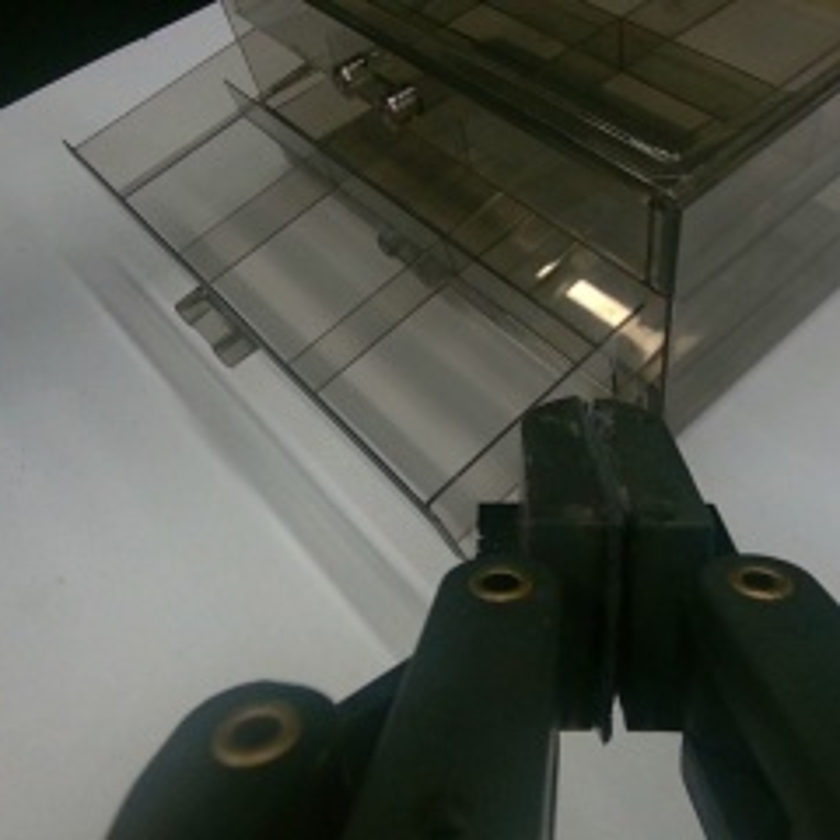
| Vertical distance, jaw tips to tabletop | 12 centimeters. |
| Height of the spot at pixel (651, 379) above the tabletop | 4 centimeters. |
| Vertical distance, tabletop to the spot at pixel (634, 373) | 4 centimeters. |
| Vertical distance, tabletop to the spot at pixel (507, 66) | 10 centimeters. |
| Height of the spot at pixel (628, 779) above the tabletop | 0 centimeters. |
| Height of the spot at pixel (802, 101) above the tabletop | 10 centimeters. |
